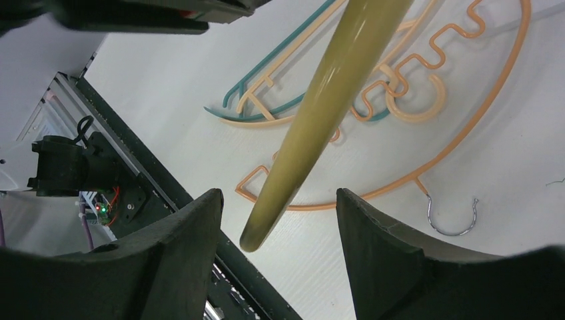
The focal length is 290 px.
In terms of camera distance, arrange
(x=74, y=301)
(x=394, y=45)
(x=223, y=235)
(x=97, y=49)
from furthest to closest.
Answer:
(x=97, y=49)
(x=223, y=235)
(x=394, y=45)
(x=74, y=301)

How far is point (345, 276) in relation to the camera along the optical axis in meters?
0.36

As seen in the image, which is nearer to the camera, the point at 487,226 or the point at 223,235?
the point at 487,226

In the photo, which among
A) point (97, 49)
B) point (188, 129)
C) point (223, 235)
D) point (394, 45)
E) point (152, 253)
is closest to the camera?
point (152, 253)

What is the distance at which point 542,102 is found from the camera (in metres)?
0.30

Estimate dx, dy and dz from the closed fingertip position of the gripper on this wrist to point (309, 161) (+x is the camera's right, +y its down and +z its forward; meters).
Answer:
(0.010, -0.017, -0.065)

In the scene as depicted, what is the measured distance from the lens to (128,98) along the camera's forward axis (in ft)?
1.80

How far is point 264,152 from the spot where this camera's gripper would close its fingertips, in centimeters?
27.4

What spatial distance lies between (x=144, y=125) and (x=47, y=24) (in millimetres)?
315

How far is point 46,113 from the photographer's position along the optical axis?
0.64m

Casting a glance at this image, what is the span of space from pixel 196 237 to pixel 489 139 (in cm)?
34.0

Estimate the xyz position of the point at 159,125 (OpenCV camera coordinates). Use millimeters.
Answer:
(-215, -64, 509)

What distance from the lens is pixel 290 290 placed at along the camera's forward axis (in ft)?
1.26

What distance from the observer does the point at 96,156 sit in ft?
1.64

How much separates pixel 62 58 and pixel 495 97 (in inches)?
31.80

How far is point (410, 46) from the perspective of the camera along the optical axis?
0.36 metres

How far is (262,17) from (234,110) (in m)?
0.15

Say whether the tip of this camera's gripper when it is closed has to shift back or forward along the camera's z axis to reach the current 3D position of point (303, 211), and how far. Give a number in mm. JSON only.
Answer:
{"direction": "forward", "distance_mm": 239}

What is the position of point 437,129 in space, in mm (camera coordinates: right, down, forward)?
(184, -38, 337)

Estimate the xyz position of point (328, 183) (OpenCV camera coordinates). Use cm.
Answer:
(6.3, 3.0, 37.9)

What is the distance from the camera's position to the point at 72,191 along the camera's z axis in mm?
442

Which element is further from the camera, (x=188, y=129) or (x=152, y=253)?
(x=188, y=129)

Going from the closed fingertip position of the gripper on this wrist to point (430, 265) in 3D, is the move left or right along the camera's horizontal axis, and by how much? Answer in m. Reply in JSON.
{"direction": "right", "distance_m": 0.031}

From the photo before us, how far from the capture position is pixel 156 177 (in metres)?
0.50

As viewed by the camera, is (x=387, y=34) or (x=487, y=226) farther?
(x=487, y=226)

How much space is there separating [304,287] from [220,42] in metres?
0.40

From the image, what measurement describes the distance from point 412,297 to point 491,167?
32.0cm
